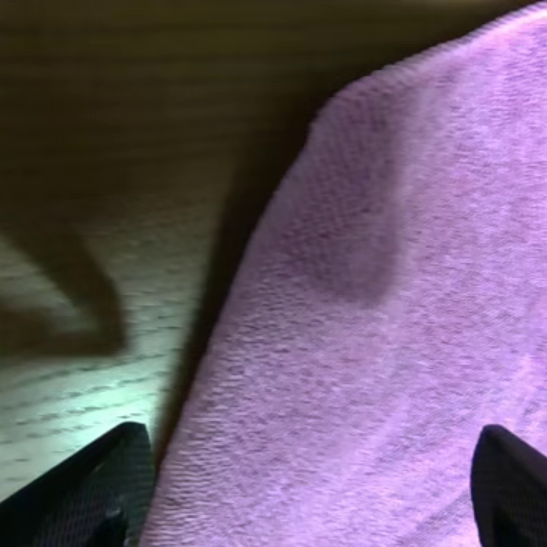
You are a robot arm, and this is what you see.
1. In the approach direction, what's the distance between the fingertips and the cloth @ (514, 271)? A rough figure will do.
Roughly 7 centimeters
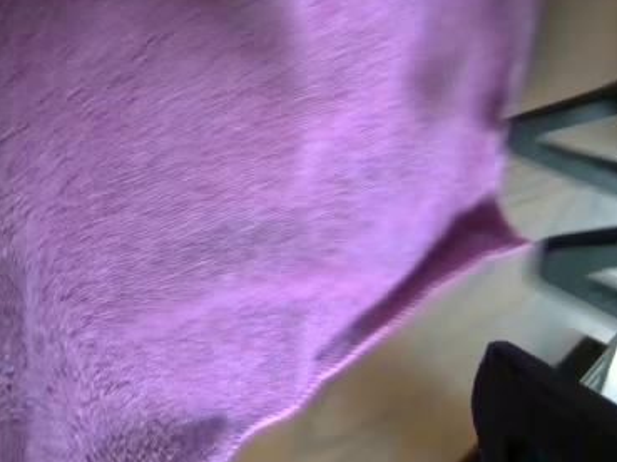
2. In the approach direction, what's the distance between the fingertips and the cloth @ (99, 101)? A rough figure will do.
Roughly 4 centimeters
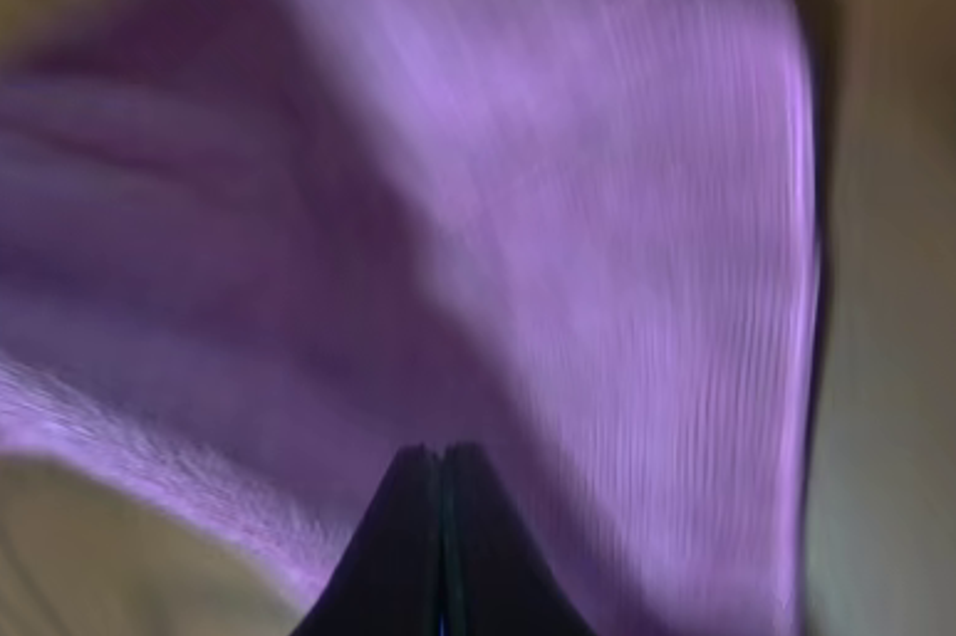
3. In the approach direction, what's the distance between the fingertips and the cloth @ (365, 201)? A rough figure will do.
Roughly 14 centimeters
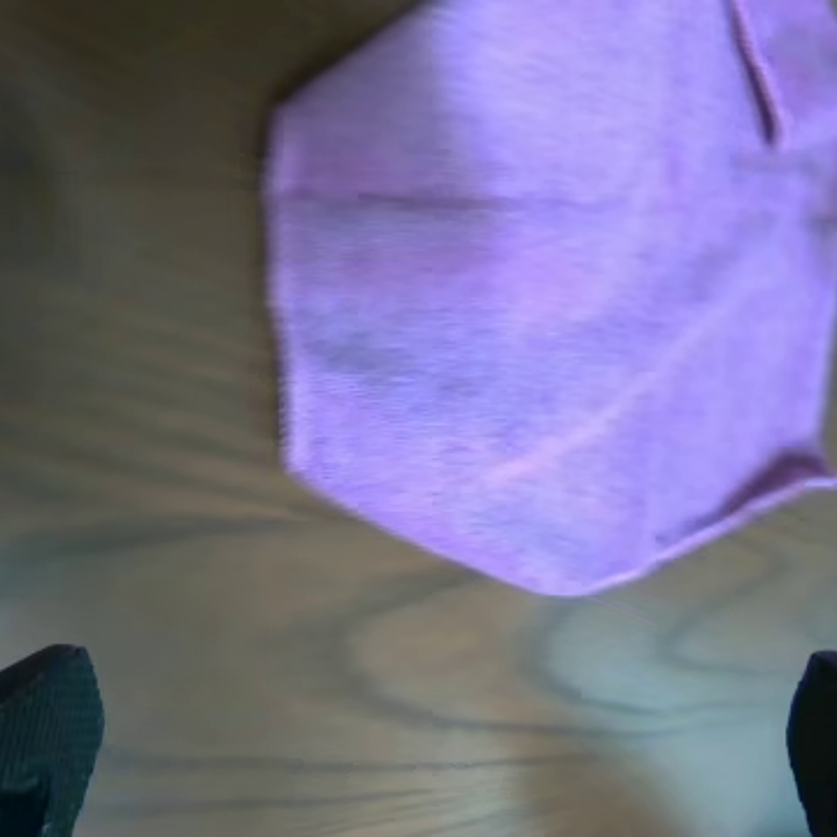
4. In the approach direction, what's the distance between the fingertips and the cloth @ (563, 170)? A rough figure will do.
Roughly 19 centimeters
